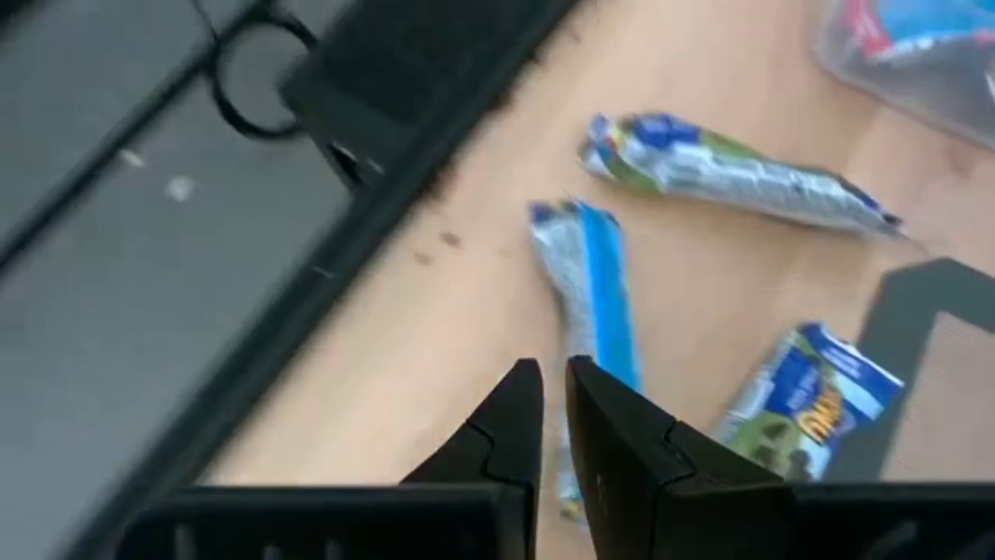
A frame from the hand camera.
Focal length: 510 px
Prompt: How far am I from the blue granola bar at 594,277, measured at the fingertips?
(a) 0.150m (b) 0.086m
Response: b

